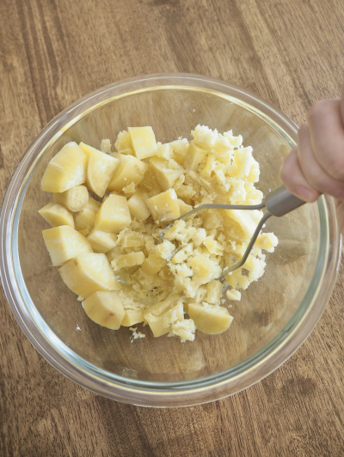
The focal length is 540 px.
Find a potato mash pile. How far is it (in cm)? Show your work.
Pixel: (135, 223)
Edges: (42, 208), (273, 251)
Span in the image = √((273 − 42)² + (251 − 208)²) = 235 px
Physical span ≈ 16.9 cm
Depth = focal length × physical span ÷ span in the image = 540 × 16.9 ÷ 235 = 38.8 cm
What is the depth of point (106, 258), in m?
0.388
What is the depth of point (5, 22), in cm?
45.3
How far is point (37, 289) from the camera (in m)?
0.391
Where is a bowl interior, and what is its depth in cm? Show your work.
Pixel: (253, 303)
Edges: (121, 375), (230, 97)
Span in the image = √((230 − 121)² + (375 − 97)²) = 299 px
Physical span ≈ 21.9 cm
Depth = focal length × physical span ÷ span in the image = 540 × 21.9 ÷ 299 = 39.6 cm
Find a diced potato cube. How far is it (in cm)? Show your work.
Pixel: (89, 275)
Edges: (58, 271), (115, 277)
Span in the image = √((115 − 58)² + (277 − 271)²) = 57 px
Physical span ≈ 4.0 cm
Depth = focal length × physical span ÷ span in the image = 540 × 4.0 ÷ 57 = 37.9 cm
